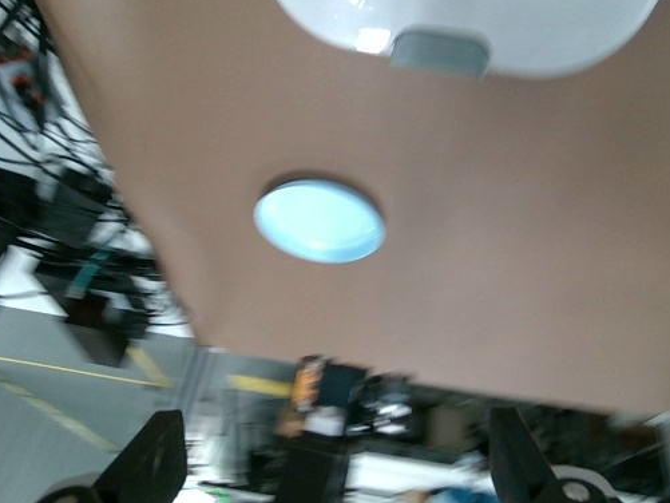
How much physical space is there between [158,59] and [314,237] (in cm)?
34.7

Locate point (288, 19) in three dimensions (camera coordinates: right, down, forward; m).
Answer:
(-0.046, -0.231, 0.509)

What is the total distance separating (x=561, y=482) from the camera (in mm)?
107

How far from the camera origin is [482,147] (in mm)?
599

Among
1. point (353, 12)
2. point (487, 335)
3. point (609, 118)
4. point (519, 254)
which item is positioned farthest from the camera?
point (487, 335)

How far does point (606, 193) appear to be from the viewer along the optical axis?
0.62m

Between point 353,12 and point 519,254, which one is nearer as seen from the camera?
point 353,12

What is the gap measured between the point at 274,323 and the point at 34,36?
2.294 ft

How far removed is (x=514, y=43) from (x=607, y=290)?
608 mm

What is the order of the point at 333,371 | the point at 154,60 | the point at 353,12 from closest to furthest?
1. the point at 353,12
2. the point at 333,371
3. the point at 154,60

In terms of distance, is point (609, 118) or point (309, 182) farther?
point (309, 182)

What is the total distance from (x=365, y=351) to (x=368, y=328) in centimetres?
12.2

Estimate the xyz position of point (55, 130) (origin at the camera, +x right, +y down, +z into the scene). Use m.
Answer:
(-0.386, -0.168, 0.734)

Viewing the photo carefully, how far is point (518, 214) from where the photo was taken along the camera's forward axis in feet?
2.25

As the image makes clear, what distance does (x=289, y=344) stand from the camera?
1.21 meters

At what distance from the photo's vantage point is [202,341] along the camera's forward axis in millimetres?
1296

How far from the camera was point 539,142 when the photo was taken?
57.4 centimetres

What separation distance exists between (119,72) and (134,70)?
0.071ft

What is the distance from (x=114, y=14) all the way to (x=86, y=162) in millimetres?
299

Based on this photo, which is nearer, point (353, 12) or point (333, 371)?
point (353, 12)

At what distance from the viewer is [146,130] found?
2.256 ft

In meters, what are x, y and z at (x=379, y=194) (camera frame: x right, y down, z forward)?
(0.061, -0.078, 0.707)

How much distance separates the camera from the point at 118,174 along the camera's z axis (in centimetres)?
78.3
